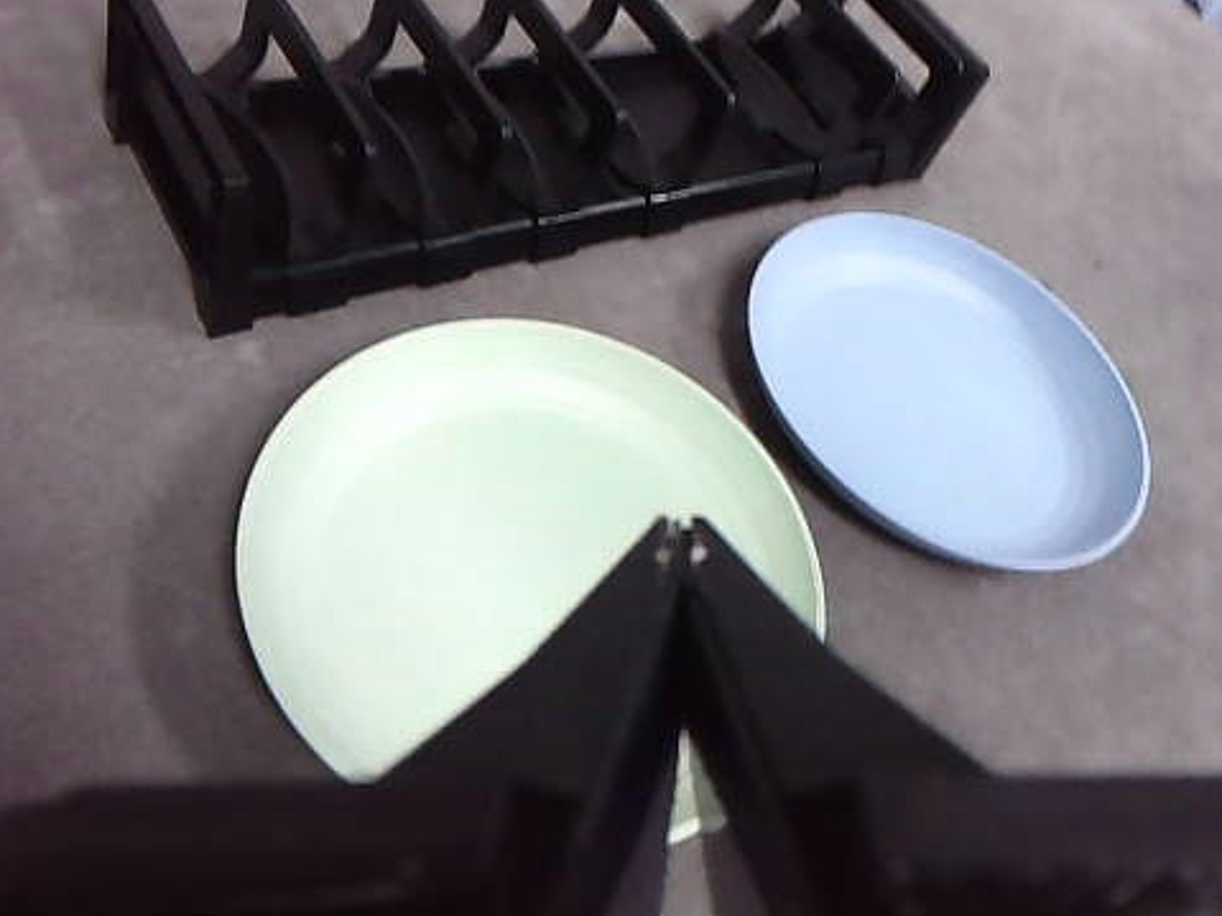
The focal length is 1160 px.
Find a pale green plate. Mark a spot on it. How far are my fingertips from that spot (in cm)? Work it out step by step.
Where the fingertips would meet: at (679, 557), depth ~ 13.3 cm
Pale green plate: at (452, 486), depth ~ 41.8 cm
Forward = object depth - fingertip depth = 41.8 - 13.3 = 28.5 cm
Right of the fingertips ~ -8.2 cm
Down from the fingertips ~ 3.2 cm
Straight-line distance = sqrt(forward**2 + right**2 + down**2) = sqrt(28.5**2 + (-8.2)**2 + 3.2**2) = 29.8 cm
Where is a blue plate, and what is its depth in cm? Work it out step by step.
Location: (942, 386)
Opposite edges: (788, 235), (1106, 552)
Apparent size = sqrt((1106 - 788)**2 + (552 - 235)**2) = 449 px
Real size ~ 19.8 cm
Depth = focal length * real size / apparent size = 1160 * 19.8 / 449 = 51.2 cm
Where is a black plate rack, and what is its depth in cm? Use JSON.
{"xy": [345, 179], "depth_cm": 42.7}
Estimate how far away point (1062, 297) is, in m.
0.63
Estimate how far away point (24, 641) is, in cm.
33.8
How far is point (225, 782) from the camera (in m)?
0.33
